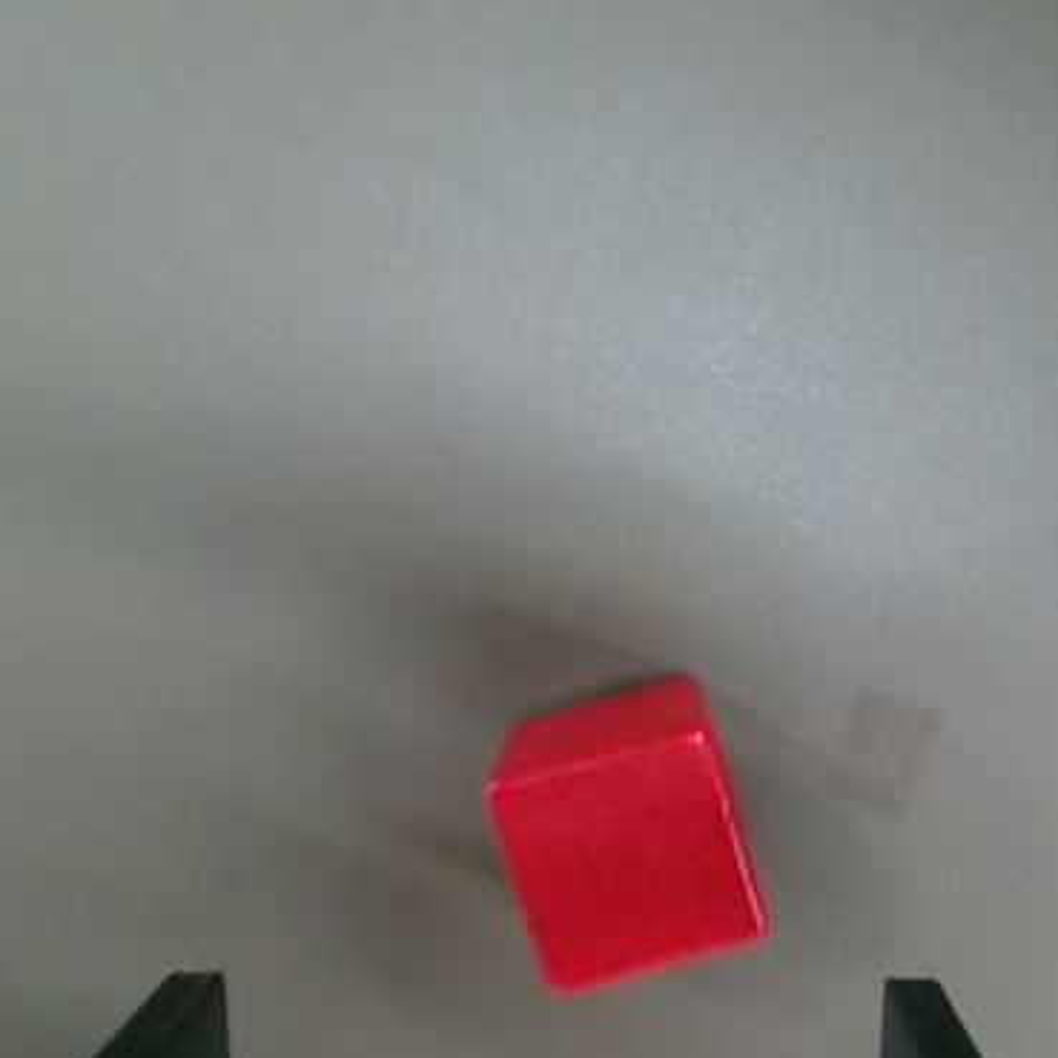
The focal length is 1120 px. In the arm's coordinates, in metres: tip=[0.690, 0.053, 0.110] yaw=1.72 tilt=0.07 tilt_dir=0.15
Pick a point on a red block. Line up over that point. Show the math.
Red block: pixel (609, 798)
Going straight down, the gripper lands at: (578, 837)
Offset right in the image ~ 0.006 m
Offset up in the image ~ 0.008 m
Image right, in the arm's axes = (cos(yaw), sin(yaw)) = (cos(1.72), sin(1.72)) = (-0.149, 0.989)
Image up, in the arm's axes = (-sin(yaw), cos(yaw)) = (-0.989, -0.149)
Move = offset right * image right + offset up * image up = 0.006 * (-0.149, 0.989) + 0.008 * (-0.989, -0.149) = (-0.009, 0.005) m
Goal = tip + move = (0.690, 0.053) + (-0.009, 0.005) = (0.681, 0.058) m
Length of the move = sqrt((-0.009)**2 + 0.005**2) = 0.010 m
Lined up before the move (within 0.02 m)? 0.010 < 0.02, so yes
